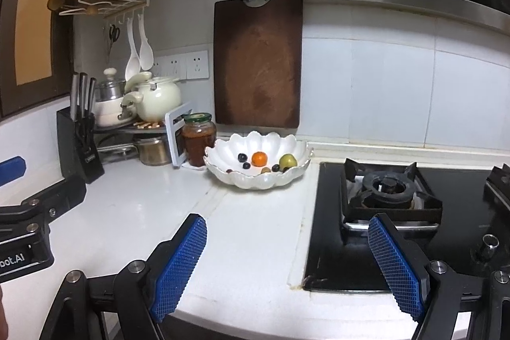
If the green-lidded jar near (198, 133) is towed to the right on screen, is it being pulled toward the green fruit near (287, 159)? Return JSON.
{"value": "yes"}
In the camera image, is it false that the green fruit near (287, 159) isn't on the green-lidded jar's left? Return JSON.
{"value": "no"}
